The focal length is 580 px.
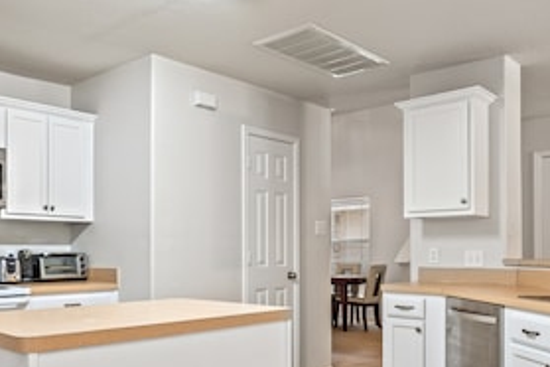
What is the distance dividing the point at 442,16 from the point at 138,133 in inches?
77.9

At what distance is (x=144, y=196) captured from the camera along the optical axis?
3.89m

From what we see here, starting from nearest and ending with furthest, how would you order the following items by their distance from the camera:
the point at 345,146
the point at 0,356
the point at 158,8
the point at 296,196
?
1. the point at 0,356
2. the point at 158,8
3. the point at 296,196
4. the point at 345,146

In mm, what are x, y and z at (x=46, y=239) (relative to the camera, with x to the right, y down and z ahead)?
(-1760, 426, 4205)

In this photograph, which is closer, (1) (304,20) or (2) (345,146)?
(1) (304,20)

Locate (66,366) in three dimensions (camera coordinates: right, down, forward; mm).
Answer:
(-523, 456, 1342)

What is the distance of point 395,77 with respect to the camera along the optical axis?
4.83 m

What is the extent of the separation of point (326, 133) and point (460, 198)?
1748 mm

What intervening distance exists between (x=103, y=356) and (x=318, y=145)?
4.22 metres

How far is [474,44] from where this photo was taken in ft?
13.6

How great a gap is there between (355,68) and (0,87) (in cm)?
259

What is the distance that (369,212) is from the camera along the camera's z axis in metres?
8.95

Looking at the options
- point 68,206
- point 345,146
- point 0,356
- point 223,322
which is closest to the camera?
point 0,356

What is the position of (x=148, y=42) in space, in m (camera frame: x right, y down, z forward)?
(-0.82, -0.88, 3.75)

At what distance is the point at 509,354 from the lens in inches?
119

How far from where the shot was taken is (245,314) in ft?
6.20

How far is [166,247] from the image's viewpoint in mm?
3912

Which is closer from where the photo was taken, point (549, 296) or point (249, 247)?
point (549, 296)

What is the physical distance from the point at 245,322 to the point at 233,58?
2.60 m

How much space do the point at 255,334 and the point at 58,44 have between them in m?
2.60

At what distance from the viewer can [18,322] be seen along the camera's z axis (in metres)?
1.54

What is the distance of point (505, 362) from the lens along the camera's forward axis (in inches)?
120

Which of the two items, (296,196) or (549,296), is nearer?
(549,296)
